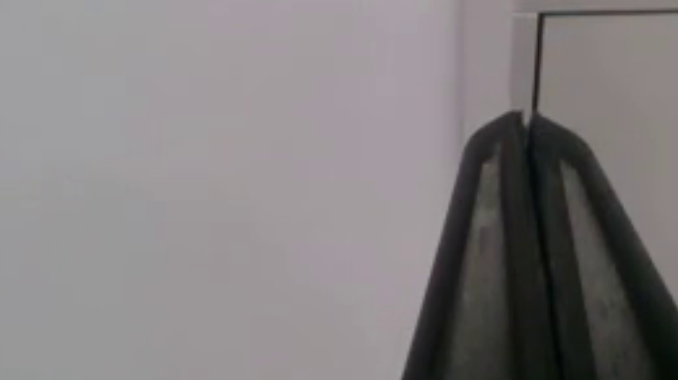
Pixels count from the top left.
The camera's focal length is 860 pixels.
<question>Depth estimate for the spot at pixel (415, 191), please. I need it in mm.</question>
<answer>617</answer>
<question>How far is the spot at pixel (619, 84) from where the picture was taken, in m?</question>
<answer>0.275</answer>
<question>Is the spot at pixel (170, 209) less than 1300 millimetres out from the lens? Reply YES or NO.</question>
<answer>YES</answer>
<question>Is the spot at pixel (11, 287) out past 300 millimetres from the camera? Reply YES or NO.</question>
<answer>YES</answer>
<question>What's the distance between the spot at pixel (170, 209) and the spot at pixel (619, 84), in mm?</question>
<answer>424</answer>
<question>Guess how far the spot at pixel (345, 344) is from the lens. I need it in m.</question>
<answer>0.720</answer>
